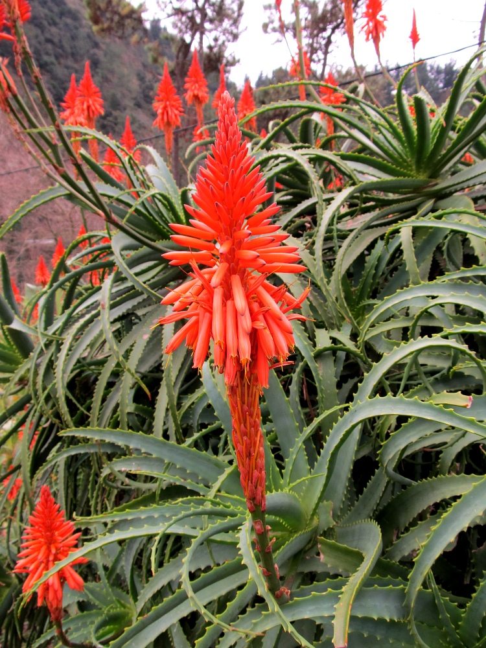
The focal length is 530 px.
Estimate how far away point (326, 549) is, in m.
0.40
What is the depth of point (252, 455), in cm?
28.7
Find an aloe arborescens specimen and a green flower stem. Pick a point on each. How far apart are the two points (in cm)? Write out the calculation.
Aloe arborescens specimen: at (237, 298), depth ≈ 28.2 cm
Green flower stem: at (266, 550), depth ≈ 31.0 cm
Offset across the image ≈ 14.8 cm
Depth offset = 31.0 − 28.2 = 2.8 cm
Total distance = √(offset across the image² + depth offset²) = √(14.8² + 2.8²) = 15.1 cm
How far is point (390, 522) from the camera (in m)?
0.42
